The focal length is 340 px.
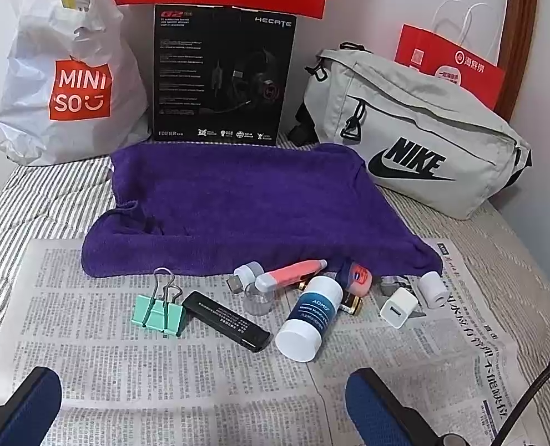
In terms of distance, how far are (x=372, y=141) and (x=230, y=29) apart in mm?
269

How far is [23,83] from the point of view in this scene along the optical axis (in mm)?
354

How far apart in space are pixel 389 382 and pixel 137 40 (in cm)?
57.2

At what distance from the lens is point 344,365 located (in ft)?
0.888

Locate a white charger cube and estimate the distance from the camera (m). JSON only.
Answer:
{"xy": [398, 308], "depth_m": 0.311}

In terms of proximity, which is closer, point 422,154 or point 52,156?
point 52,156

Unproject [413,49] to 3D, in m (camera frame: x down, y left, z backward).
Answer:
(-0.335, -0.277, -0.555)

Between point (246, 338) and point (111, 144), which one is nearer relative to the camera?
point (246, 338)

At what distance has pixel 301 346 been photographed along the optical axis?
0.255 m

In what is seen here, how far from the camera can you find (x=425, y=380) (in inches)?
10.55

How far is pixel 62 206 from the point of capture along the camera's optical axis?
0.367m

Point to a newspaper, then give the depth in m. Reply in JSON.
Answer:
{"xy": [187, 431], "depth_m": 0.194}

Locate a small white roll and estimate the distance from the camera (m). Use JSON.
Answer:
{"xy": [433, 288], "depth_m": 0.344}

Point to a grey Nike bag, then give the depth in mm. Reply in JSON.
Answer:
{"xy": [415, 138], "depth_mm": 490}

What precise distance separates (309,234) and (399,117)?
25.6 cm

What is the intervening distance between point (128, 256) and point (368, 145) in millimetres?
390

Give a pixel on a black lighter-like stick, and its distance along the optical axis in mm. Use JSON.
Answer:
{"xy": [227, 321], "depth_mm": 274}

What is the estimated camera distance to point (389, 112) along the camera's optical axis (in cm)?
49.4

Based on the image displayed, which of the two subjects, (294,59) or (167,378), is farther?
(294,59)

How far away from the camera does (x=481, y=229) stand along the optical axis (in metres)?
0.533

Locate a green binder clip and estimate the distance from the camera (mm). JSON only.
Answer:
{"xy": [158, 312], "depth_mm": 263}

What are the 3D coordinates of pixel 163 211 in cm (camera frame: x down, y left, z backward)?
(-1.5, 12.7, -37.8)

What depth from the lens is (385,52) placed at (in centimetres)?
61.0
